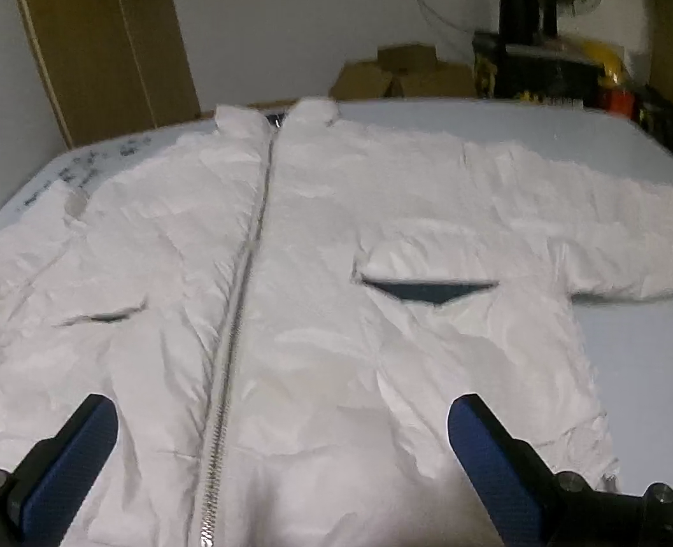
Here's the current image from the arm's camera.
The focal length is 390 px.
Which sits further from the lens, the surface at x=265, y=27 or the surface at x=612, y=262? the surface at x=265, y=27
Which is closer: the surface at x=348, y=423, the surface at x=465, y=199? the surface at x=348, y=423
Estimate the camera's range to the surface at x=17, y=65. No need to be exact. around 63 centimeters
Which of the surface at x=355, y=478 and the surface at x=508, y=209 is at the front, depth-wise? the surface at x=355, y=478
